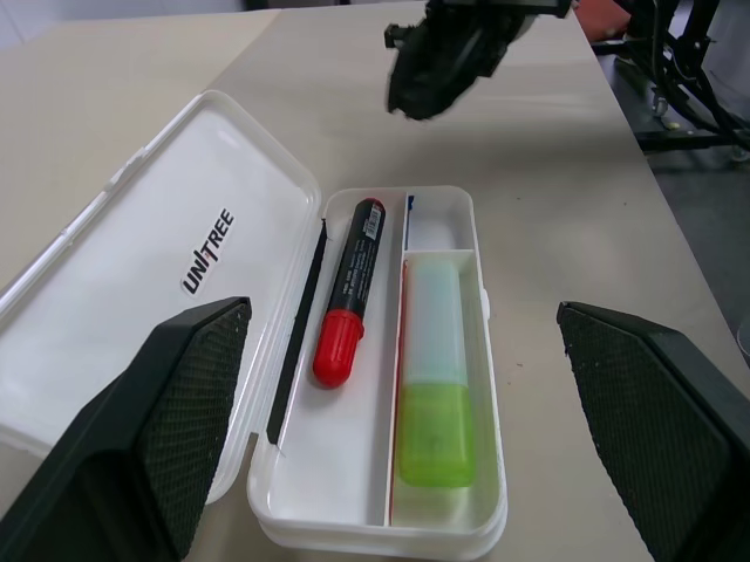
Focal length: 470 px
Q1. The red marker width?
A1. It's about 0.7 inches across.

